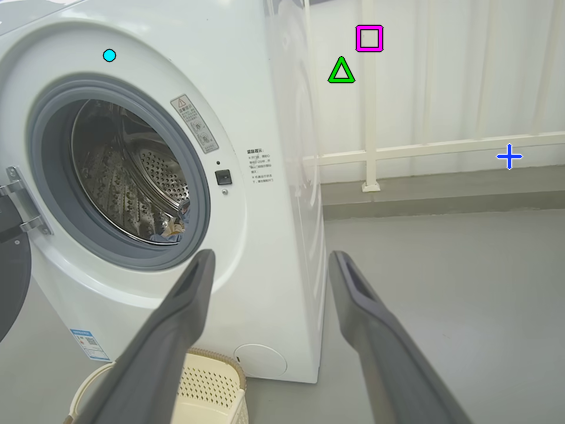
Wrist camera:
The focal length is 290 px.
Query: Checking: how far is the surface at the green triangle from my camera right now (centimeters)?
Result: Around 104.5 cm
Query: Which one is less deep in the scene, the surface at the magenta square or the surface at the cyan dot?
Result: The surface at the cyan dot
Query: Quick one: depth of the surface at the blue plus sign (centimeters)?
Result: Around 113.7 cm
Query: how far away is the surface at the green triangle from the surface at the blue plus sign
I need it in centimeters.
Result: Around 73.1 cm
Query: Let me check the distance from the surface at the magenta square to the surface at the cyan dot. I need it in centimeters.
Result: Around 88.1 cm
